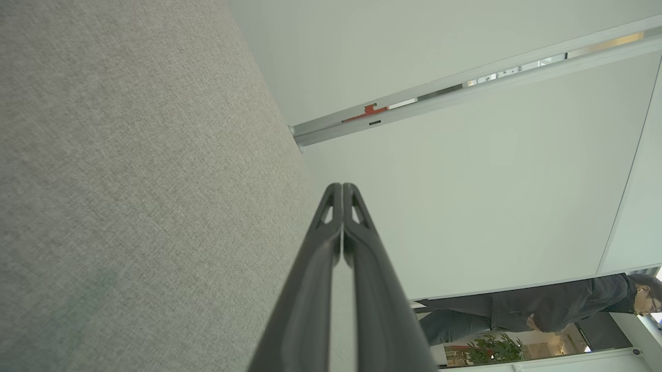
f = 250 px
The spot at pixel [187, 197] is 0.0cm above the table.
